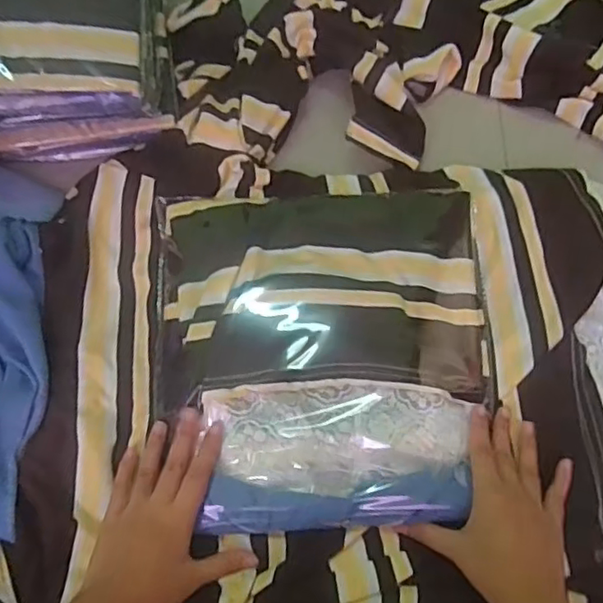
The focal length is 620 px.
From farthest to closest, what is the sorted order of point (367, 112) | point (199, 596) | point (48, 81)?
point (367, 112) > point (48, 81) > point (199, 596)

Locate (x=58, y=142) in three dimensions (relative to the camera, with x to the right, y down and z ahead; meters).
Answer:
(-0.224, -0.147, 0.580)

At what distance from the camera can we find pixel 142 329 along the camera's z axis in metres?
0.512

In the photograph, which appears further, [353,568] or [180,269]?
[180,269]

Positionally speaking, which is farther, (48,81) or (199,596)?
(48,81)

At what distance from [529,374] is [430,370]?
0.080 m

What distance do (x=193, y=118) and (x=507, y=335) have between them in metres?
0.332

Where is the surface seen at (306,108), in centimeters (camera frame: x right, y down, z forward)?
(0.5, -19.1, 61.2)

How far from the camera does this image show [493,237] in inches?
20.80

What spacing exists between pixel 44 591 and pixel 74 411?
0.414 ft

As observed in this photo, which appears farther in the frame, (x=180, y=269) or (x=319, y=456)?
(x=180, y=269)

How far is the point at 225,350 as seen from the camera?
477 mm

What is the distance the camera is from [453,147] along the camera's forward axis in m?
0.594

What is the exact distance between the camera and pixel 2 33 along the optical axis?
0.486 meters

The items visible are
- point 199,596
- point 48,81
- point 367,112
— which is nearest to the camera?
point 199,596

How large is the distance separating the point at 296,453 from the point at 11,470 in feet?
0.677

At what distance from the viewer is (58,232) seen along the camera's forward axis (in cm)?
52.5

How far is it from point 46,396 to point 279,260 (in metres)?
0.208

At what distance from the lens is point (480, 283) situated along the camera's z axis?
1.671ft

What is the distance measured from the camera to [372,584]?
440mm

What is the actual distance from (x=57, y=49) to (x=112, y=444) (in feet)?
1.002

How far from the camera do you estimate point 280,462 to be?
0.458 meters

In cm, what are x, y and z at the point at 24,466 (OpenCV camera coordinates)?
(-20.1, 12.0, 45.2)
